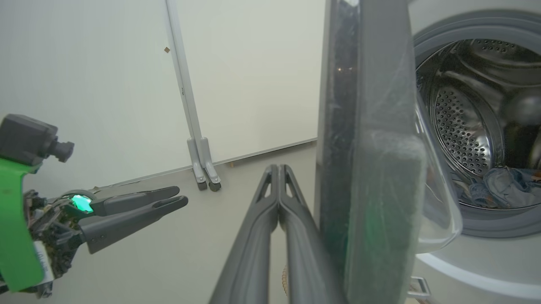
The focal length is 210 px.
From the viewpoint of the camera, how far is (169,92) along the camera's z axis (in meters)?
0.980

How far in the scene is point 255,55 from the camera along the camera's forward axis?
1.001 meters

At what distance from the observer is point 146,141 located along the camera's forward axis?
103.5 centimetres

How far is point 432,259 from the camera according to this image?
350 mm

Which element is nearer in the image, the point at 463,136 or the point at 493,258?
the point at 493,258

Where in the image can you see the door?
(342, 127)

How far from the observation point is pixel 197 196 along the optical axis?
37.08 inches

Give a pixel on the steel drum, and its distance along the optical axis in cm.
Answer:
[461,122], 45.7 cm

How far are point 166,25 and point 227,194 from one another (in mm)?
770

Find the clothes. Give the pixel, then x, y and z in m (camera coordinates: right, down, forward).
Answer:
(498, 189), at (0.410, 0.070, 0.356)

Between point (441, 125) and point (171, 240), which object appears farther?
point (171, 240)

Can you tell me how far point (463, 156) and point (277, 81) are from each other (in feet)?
2.757

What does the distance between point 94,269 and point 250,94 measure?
2.994 feet

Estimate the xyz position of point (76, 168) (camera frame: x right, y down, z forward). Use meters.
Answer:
(-0.930, 0.086, 0.981)

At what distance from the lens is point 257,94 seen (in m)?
1.086

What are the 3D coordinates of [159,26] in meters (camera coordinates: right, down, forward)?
(-0.464, -0.526, 0.872)

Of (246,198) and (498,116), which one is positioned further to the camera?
(246,198)

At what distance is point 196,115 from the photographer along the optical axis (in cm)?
104.3

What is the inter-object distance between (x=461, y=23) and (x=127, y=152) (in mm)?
1233

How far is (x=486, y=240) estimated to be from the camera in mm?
280
